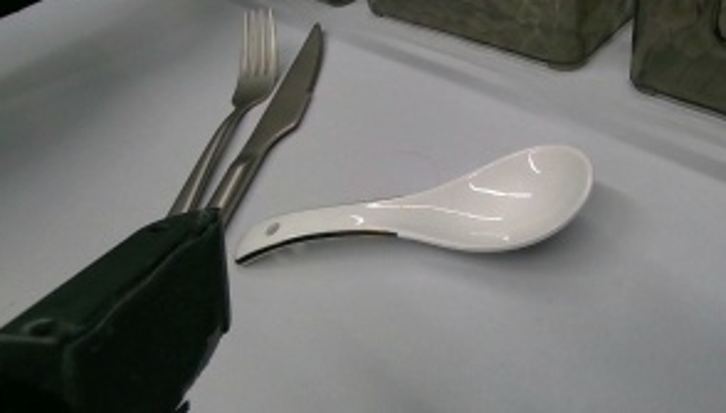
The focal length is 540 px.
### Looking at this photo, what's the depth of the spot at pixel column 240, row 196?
238 mm

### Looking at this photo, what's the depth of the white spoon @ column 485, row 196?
194 mm

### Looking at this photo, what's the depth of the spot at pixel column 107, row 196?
272 mm

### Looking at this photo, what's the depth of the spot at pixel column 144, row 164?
283 mm

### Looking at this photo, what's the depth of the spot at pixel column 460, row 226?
192 mm

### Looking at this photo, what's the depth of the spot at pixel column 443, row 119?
237 mm

